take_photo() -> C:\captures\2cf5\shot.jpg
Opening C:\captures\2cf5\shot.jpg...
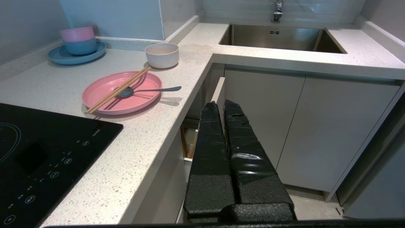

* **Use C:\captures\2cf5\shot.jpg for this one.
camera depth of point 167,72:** 656 mm
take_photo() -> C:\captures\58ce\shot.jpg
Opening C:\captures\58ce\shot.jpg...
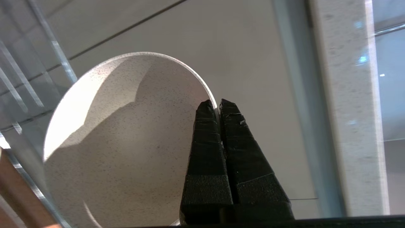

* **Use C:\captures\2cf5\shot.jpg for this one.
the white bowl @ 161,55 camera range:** 636 mm
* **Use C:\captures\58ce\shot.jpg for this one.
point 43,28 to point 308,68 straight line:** 407 mm
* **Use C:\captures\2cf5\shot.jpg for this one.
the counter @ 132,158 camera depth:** 378 mm
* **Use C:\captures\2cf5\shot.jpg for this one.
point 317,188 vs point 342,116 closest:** point 342,116
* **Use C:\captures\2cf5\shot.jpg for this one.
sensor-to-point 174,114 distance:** 480 mm
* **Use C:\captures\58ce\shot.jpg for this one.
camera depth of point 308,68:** 228 mm
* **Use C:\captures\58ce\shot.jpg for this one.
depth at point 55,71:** 370 mm
